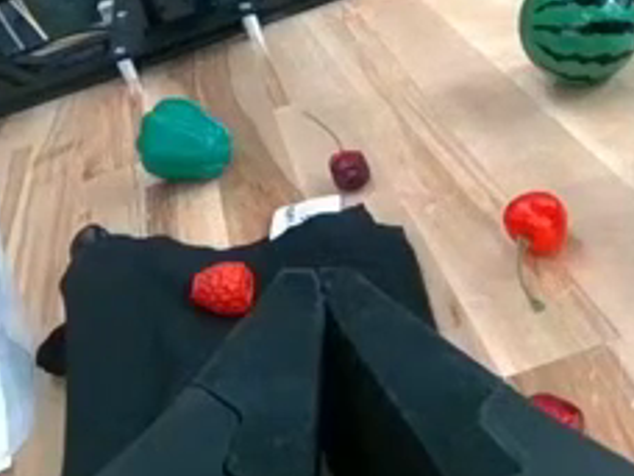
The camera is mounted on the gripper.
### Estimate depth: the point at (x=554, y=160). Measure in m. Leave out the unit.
0.441

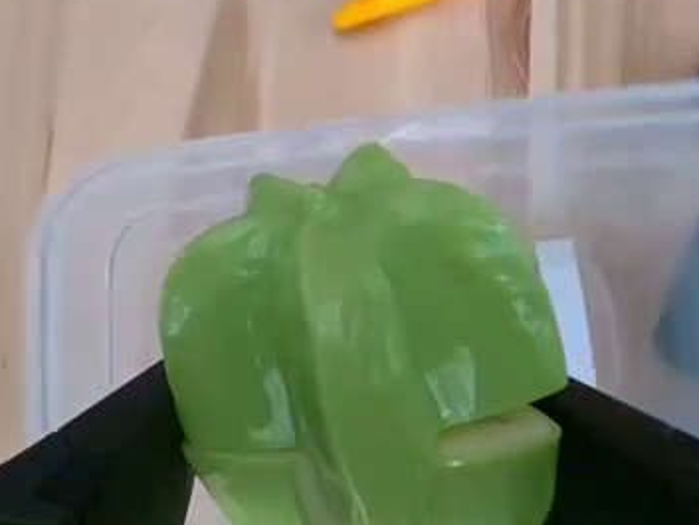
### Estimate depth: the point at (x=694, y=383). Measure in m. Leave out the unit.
0.206

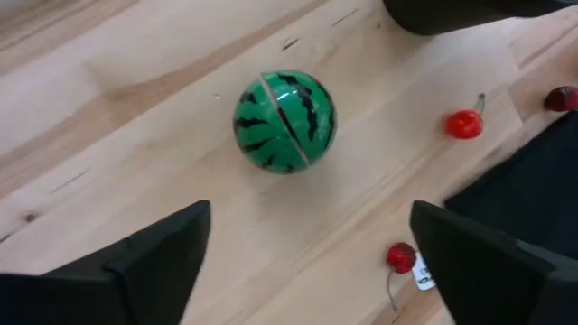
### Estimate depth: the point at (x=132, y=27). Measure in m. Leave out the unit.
0.184

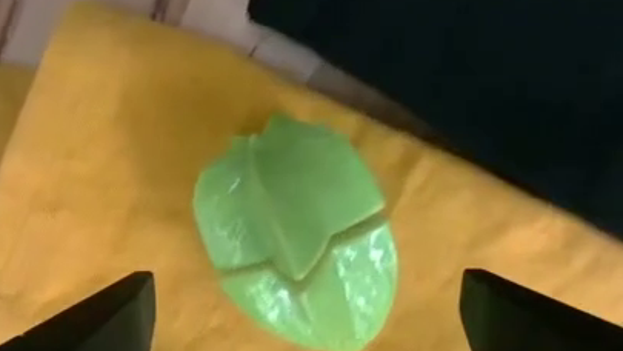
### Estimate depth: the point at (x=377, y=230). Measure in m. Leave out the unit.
0.137

